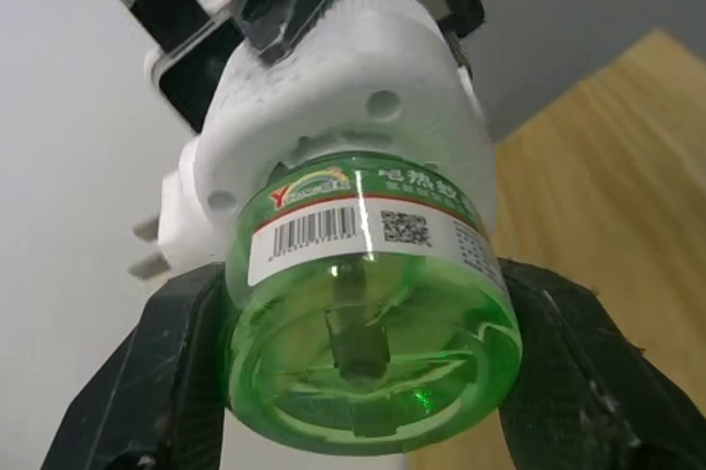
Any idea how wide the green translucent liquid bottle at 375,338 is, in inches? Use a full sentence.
A grasp on the green translucent liquid bottle at 375,338 requires a jaw opening of about 1.4 inches.
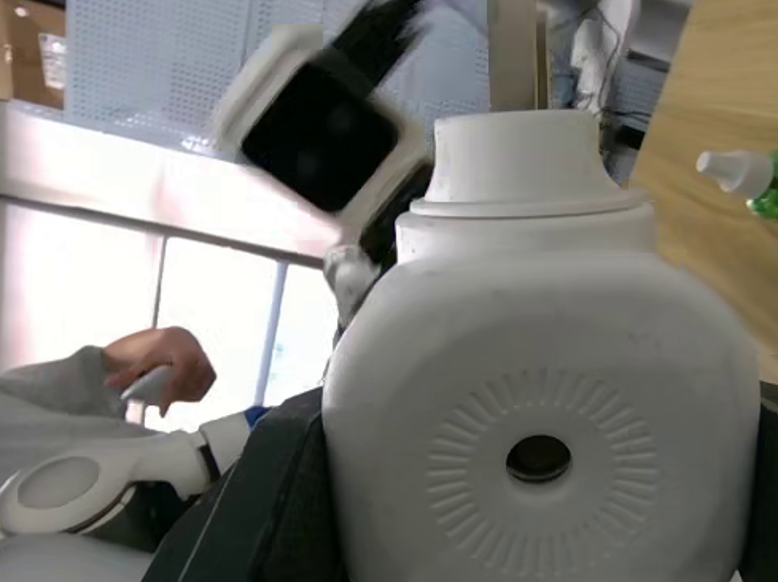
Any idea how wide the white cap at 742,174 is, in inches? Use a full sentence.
A grasp on the white cap at 742,174 requires a jaw opening of about 0.9 inches.
